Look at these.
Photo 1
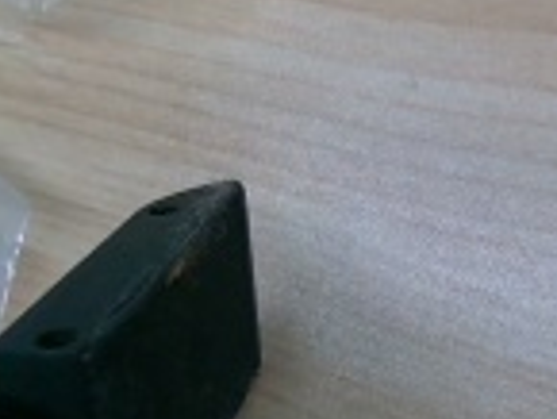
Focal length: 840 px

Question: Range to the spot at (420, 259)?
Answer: 0.109 m.

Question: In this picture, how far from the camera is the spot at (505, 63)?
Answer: 0.120 m.

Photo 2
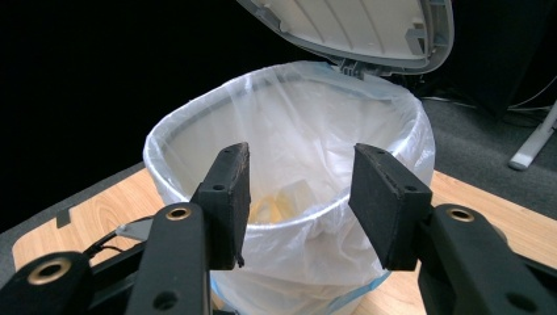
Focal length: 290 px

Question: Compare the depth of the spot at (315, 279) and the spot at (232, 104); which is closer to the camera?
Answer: The spot at (315, 279).

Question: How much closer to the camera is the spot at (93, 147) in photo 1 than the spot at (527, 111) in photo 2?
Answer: 1.459 m.

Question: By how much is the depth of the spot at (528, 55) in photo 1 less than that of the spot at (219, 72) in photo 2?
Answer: 1.167 m.

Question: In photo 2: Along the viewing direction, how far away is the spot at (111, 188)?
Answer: 0.567 m.

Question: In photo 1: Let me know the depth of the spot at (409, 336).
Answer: 0.104 m.

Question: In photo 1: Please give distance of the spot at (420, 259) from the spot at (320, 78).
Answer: 0.033 m.

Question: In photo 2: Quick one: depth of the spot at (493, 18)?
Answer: 1.347 m.

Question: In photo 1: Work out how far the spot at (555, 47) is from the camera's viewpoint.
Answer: 0.119 m.

